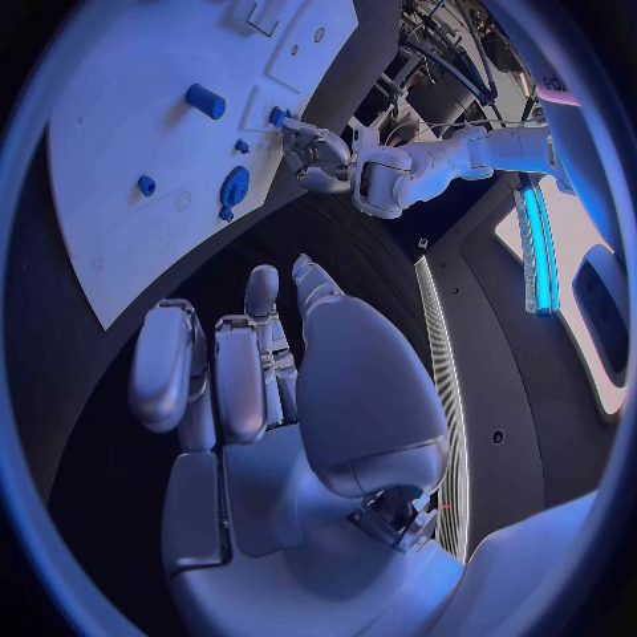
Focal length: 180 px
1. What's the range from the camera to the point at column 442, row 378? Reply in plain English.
1.29 meters from the camera.
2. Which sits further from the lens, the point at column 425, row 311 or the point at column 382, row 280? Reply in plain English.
The more distant is the point at column 425, row 311.
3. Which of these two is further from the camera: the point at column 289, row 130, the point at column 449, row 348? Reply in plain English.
I think the point at column 449, row 348.
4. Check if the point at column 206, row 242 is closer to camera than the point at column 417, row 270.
Yes.
